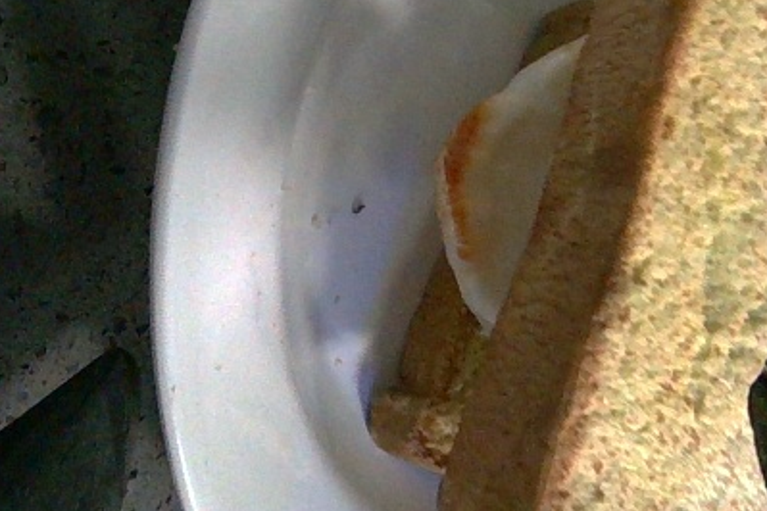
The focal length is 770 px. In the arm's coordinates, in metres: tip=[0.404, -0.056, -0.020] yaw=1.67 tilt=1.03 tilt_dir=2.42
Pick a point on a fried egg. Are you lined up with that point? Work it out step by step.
Fried egg: at (498, 187)
Where the gripper would land if lowered vertically: (296, 364)
Gap right in the image ≈ 0.038 m
Gap up in the image ≈ 0.031 m
Image right, in the arm's axes = (cos(yaw), sin(yaw)) = (cos(1.67), sin(1.67)) = (-0.099, 0.995)
Image up, in the arm's axes = (-sin(yaw), cos(yaw)) = (-0.995, -0.099)
Move = gap right × image right + gap up × image up = 0.038 × (-0.099, 0.995) + 0.031 × (-0.995, -0.099) = (-0.035, 0.035) m
New position = tip + move = (0.404, -0.056) + (-0.035, 0.035) = (0.369, -0.021) m
Distance to move = √((-0.035)² + 0.035²) = 0.049 m
Lined up (within 0.02 m)? 0.049 ≥ 0.02, so no
